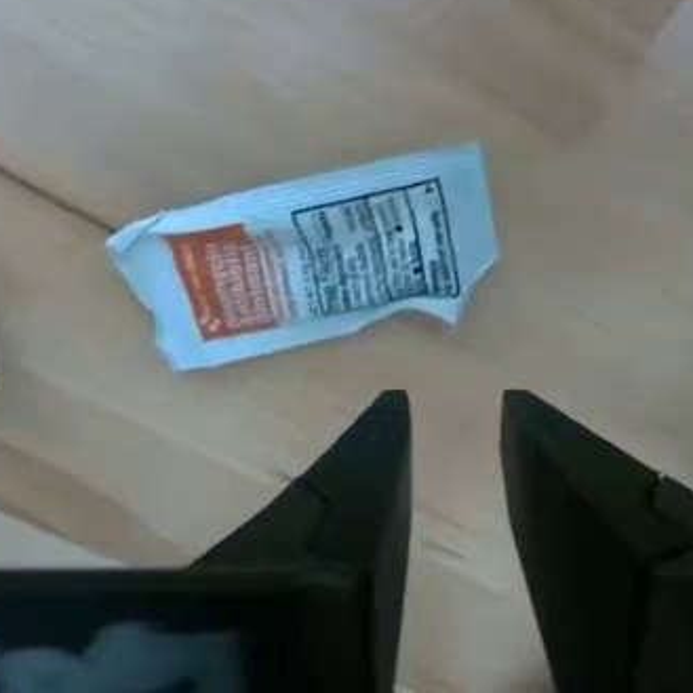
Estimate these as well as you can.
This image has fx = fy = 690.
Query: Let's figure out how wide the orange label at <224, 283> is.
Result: It measures about 1.4 cm.
